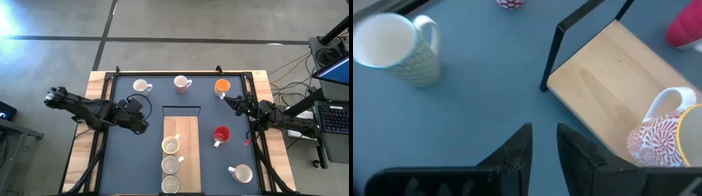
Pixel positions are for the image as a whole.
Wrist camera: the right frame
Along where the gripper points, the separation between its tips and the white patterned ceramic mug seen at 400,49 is 20.9 centimeters.
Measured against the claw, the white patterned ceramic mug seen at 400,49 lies left.
